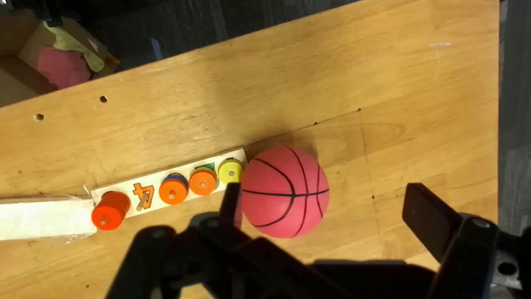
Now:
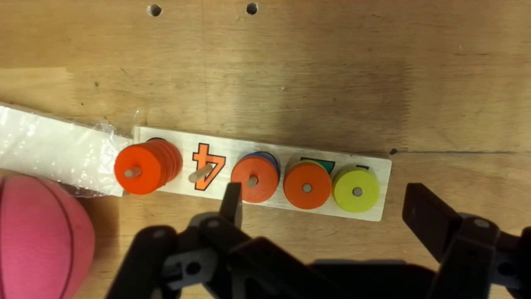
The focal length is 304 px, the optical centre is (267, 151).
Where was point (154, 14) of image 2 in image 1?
[40, 119]
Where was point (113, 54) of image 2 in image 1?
[23, 150]
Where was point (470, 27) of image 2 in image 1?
[235, 76]
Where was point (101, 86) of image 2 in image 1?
[24, 171]
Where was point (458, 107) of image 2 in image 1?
[246, 119]
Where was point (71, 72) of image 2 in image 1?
out of view
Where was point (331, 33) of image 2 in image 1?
[158, 100]
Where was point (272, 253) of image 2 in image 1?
on the gripper
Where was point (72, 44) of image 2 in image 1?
out of view
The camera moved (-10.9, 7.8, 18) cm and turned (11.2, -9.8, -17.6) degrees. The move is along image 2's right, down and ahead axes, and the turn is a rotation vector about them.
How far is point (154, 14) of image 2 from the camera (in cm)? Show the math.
In image 1: (40, 119)
Lens distortion: small
With the camera's turn undone = (40, 119) rotated by (-11.2, 9.8, 17.6) degrees = (124, 126)
Parallax in y = 126 - 14 = 112 px
Pixels from centre = 126 - 151 = -25 px
Depth = (focal length * move down - pixels from centre * move ahead) / parallax = (304 * 7.8 - (-25) * 18) / 112 = (2371.2 - (-450)) / 112 = 2821.2 / 112 = 25.2 cm
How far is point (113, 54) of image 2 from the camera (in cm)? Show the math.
In image 1: (23, 150)
Lens distortion: small
With the camera's turn undone = (23, 150) rotated by (-11.2, 9.8, 17.6) degrees = (101, 147)
Parallax in y = 147 - 54 = 93 px
Pixels from centre = 147 - 151 = -4 px
Depth = (focal length * move down - pixels from centre * move ahead) / parallax = (304 * 7.8 - (-4) * 18) / 93 = (2371.2 - (-72)) / 93 = 2443.2 / 93 = 26.3 cm
